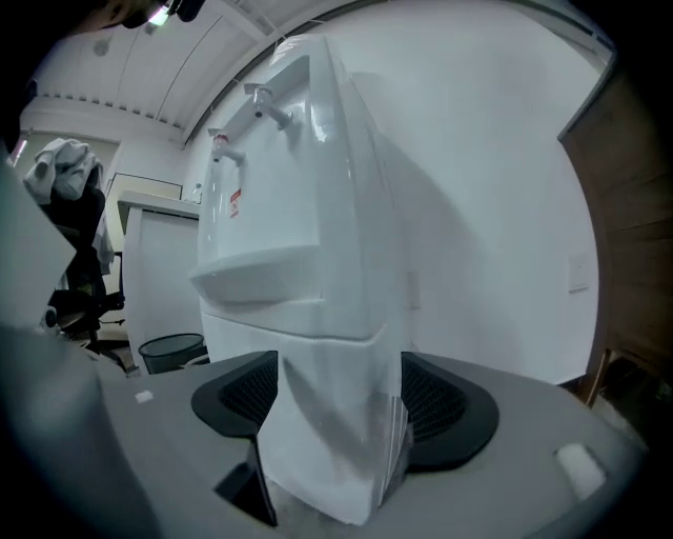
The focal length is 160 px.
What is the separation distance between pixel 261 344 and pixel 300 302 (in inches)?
1.90

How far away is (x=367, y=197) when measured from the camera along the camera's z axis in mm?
112

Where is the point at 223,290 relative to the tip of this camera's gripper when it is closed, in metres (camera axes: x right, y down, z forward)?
(-0.086, -0.037, 0.006)

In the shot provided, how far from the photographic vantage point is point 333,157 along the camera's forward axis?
0.305 feet

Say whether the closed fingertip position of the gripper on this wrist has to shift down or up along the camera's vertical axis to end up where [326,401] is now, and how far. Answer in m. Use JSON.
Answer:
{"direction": "down", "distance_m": 0.028}

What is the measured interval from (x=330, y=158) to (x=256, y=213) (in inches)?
4.86

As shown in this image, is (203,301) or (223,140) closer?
(203,301)

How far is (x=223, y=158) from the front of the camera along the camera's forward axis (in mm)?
231

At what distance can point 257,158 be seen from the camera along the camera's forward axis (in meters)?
0.183

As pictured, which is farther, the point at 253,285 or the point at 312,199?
the point at 312,199

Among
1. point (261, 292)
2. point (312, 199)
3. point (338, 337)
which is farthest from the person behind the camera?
point (312, 199)

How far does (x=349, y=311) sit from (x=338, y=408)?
0.062 metres

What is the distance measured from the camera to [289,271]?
96 millimetres

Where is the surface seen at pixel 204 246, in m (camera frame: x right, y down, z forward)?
(-0.225, -0.040, 0.223)

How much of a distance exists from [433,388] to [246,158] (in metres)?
0.325

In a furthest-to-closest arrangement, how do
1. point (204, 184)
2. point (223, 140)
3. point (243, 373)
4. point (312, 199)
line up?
point (204, 184)
point (223, 140)
point (312, 199)
point (243, 373)

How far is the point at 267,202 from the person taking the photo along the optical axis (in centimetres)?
16.2

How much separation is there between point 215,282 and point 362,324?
0.391ft

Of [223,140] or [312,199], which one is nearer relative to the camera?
[312,199]

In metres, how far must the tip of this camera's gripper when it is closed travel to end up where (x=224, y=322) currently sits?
0.102

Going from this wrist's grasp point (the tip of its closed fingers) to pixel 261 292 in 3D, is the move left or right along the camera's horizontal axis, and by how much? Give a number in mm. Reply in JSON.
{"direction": "left", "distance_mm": 44}

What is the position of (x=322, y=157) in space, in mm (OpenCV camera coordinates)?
(-11, -83, 102)

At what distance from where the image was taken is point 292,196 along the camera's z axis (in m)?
0.142

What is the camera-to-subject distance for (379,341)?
0.081 metres

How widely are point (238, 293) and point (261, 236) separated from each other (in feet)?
0.266

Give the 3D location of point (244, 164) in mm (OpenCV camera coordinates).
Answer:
(-144, -164, 200)

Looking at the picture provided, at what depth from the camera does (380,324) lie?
8.3 centimetres
